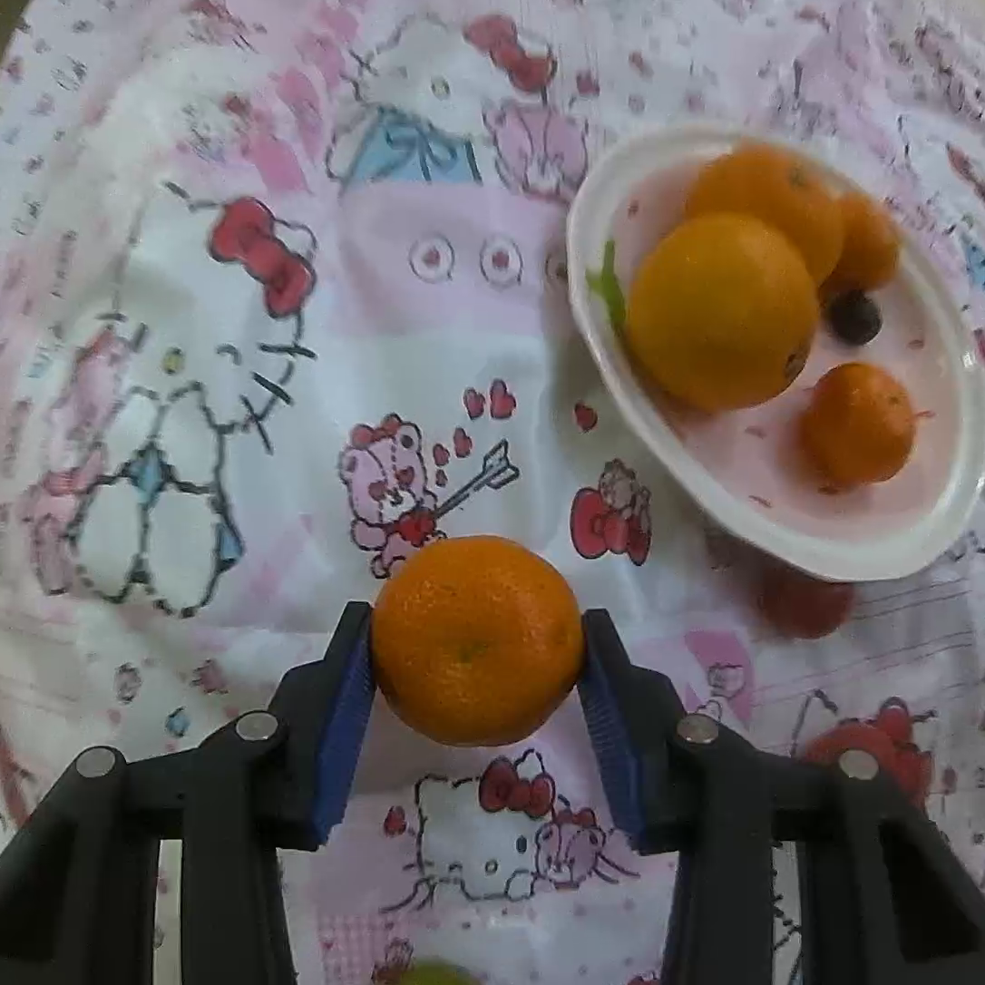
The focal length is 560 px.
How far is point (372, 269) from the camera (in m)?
0.169
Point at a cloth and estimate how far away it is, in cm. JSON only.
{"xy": [262, 342], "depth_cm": 15.3}
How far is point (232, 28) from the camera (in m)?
0.178
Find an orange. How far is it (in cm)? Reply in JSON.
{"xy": [479, 625], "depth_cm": 10.0}
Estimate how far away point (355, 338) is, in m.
0.163
